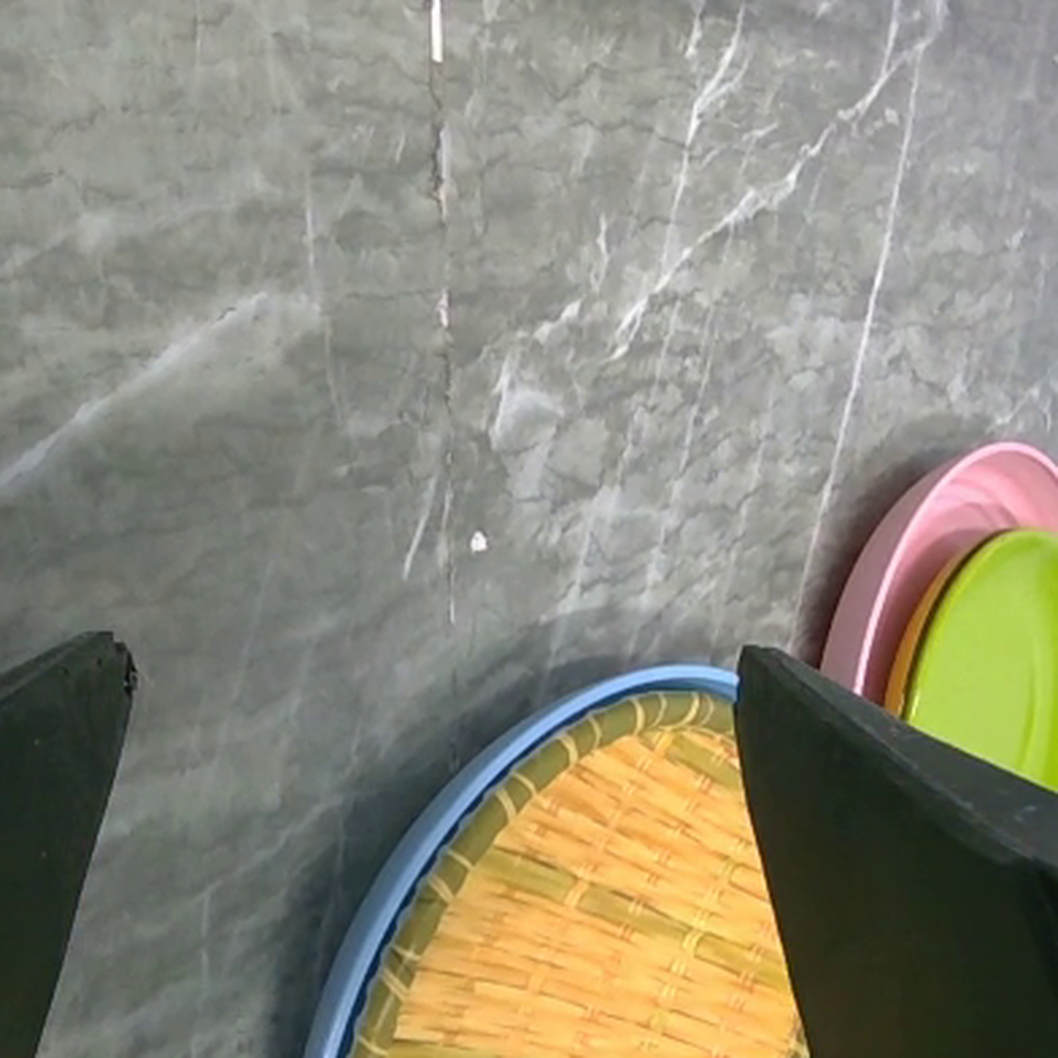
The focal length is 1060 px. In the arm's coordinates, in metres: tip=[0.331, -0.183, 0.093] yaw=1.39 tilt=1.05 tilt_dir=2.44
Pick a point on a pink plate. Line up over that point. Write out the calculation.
Pink plate: pixel (999, 489)
Spot straight below the gripper: (180, 617)
Error right in the picture ≈ 0.321 m
Error up in the picture ≈ 0.031 m
Picture right, in the arm's axes = (cos(yaw), sin(yaw)) = (cos(1.39), sin(1.39)) = (0.180, 0.984)
Picture up, in the arm's axes = (-sin(yaw), cos(yaw)) = (-0.984, 0.180)
Move = error right × picture right + error up × picture up = 0.321 × (0.180, 0.984) + 0.031 × (-0.984, 0.180) = (0.027, 0.321) m
New position = tip + move = (0.331, -0.183) + (0.027, 0.321) = (0.358, 0.138) m
Distance to move = √(0.027² + 0.321²) = 0.322 m
Lined up already (within 0.02 m)? 0.322 ≥ 0.02, so no
